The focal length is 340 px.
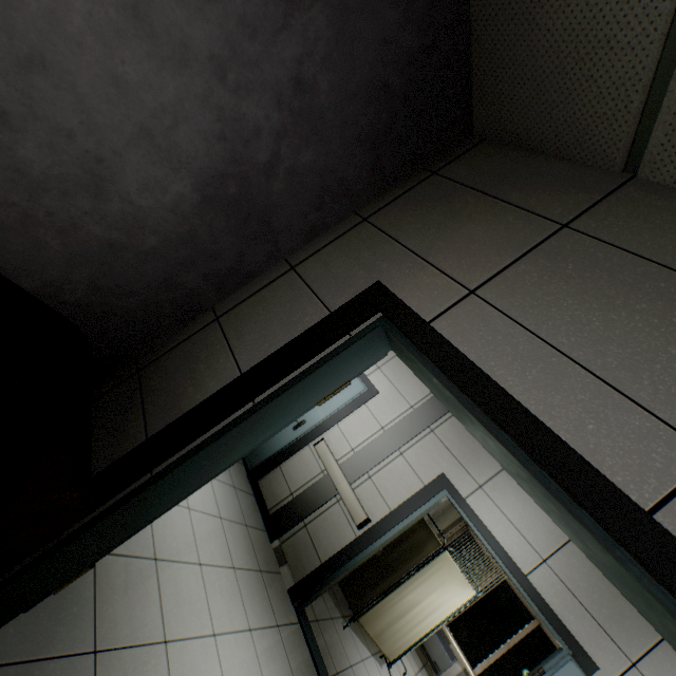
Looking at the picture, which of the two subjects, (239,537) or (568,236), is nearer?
(568,236)

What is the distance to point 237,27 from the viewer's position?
49.1 inches

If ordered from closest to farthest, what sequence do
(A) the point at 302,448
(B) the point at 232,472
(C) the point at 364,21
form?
(C) the point at 364,21 < (B) the point at 232,472 < (A) the point at 302,448

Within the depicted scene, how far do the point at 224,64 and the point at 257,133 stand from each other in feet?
0.83

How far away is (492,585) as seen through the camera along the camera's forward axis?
717 cm

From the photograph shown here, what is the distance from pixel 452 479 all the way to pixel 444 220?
324cm

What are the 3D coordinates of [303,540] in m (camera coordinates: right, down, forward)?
(-0.41, 2.42, 4.04)

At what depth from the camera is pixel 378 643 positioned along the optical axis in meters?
4.69

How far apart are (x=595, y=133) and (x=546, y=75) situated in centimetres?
33

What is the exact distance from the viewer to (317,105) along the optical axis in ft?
5.02

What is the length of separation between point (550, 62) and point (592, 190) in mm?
569

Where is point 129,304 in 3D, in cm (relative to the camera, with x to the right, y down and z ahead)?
(-102, -16, 166)

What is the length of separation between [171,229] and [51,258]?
1.57ft

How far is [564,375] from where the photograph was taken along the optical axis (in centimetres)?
106

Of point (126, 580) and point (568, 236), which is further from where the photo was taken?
point (126, 580)

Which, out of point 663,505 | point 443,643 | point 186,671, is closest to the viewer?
point 663,505

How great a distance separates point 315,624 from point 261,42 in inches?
201

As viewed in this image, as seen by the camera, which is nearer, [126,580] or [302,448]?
[126,580]

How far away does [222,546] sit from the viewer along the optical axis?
320 cm

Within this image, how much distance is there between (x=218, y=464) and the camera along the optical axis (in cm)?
146

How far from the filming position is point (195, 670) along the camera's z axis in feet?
7.04

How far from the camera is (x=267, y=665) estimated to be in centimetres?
275

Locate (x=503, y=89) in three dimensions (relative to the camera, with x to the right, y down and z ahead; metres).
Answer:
(0.83, -1.25, 1.70)
